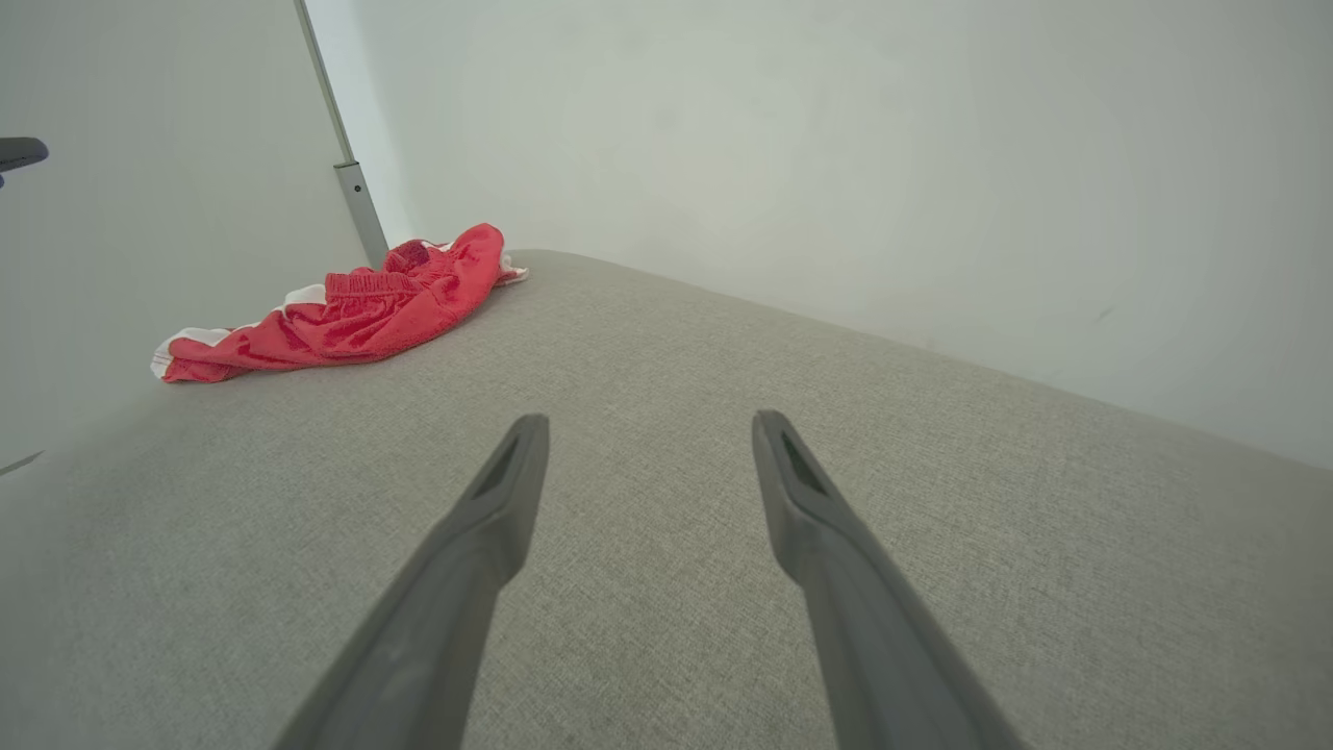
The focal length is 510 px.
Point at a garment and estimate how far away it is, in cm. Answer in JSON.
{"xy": [362, 316], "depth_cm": 36.9}
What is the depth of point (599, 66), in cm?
60.4
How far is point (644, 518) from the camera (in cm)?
22.8
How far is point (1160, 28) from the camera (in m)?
0.319
